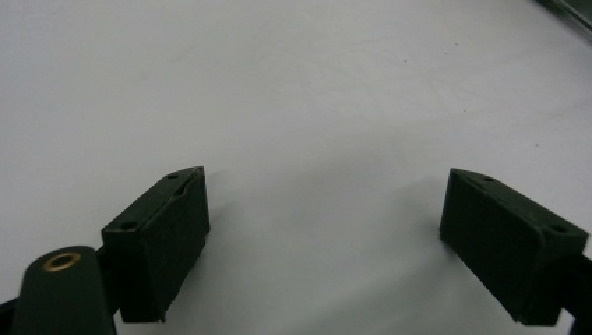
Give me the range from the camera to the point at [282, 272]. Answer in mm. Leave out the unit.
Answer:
126
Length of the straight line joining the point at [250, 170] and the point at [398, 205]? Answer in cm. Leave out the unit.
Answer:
7.4
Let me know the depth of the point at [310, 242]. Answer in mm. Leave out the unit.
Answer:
135
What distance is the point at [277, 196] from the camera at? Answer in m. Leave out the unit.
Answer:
0.138
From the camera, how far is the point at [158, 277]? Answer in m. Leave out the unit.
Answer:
0.068
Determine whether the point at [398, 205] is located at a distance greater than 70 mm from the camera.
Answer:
yes
